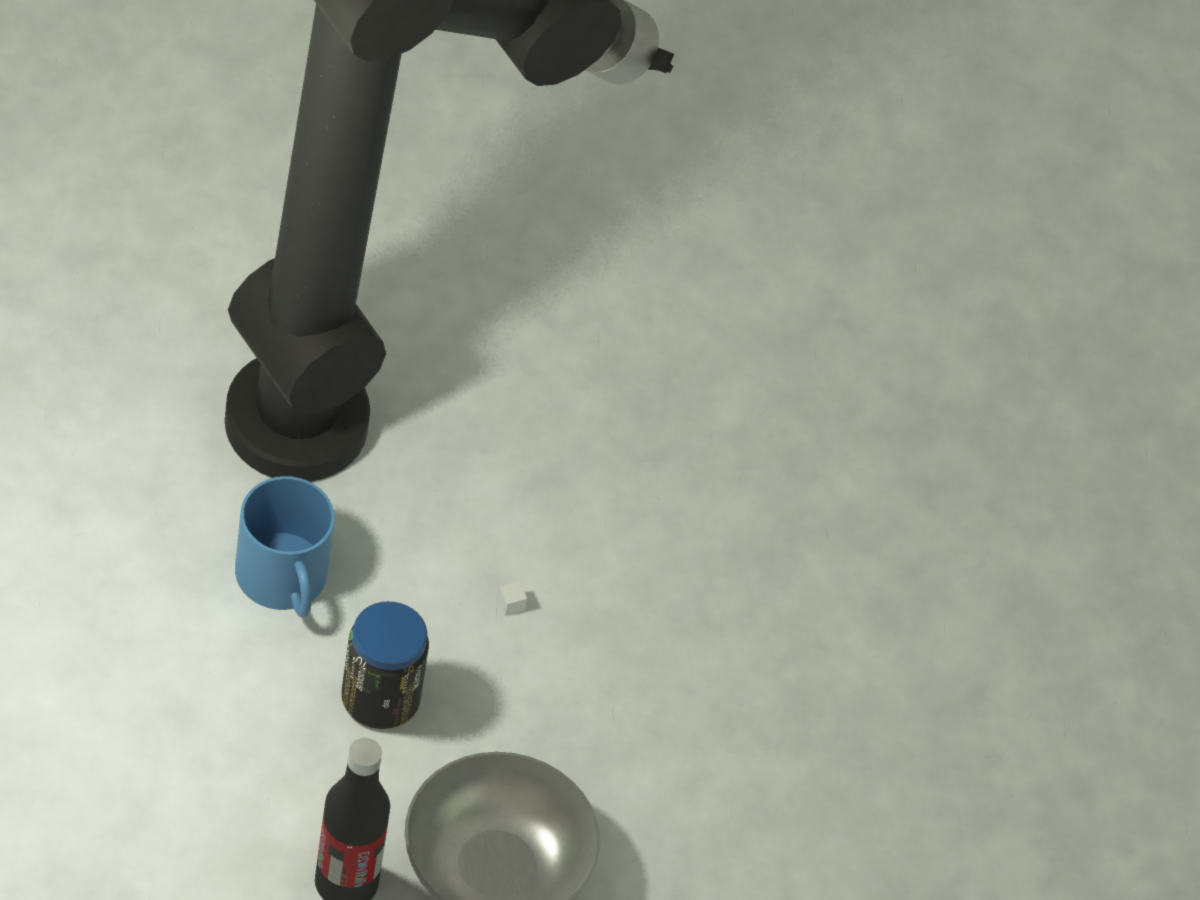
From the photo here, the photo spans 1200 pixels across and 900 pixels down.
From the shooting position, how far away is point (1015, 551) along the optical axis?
17.825ft

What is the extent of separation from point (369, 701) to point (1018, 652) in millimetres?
652

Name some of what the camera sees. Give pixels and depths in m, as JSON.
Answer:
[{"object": "bottle", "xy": [354, 828], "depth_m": 5.001}, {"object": "mug", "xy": [284, 544], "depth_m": 5.336}]

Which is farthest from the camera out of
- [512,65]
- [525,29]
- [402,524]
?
[512,65]

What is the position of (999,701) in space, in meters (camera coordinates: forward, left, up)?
(5.330, -0.388, -0.244)

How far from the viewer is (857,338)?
5561mm

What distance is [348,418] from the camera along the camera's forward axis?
539.2 centimetres

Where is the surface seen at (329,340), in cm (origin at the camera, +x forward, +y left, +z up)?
(522.7, 25.7, 10.4)

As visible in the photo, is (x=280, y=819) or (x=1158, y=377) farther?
(x=1158, y=377)

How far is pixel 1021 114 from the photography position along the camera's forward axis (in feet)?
18.87

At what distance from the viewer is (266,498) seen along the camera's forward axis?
528.6 centimetres

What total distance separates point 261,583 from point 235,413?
0.660 feet

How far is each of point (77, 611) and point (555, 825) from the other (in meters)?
0.51

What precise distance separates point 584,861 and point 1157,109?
3.771 feet

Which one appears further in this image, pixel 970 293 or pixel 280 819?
pixel 970 293

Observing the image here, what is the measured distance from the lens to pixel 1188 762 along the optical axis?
17.434 feet

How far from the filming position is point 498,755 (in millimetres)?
5167

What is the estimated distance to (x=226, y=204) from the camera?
5569 millimetres
